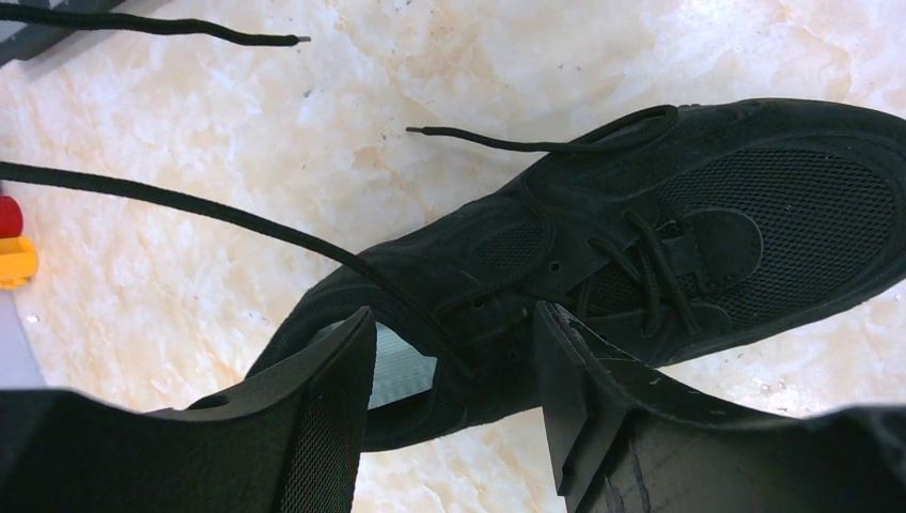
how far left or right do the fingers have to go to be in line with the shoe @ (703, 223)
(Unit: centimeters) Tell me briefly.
Just about 7.9 cm right.
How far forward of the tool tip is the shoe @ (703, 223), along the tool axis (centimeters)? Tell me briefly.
Approx. 2.4 cm.
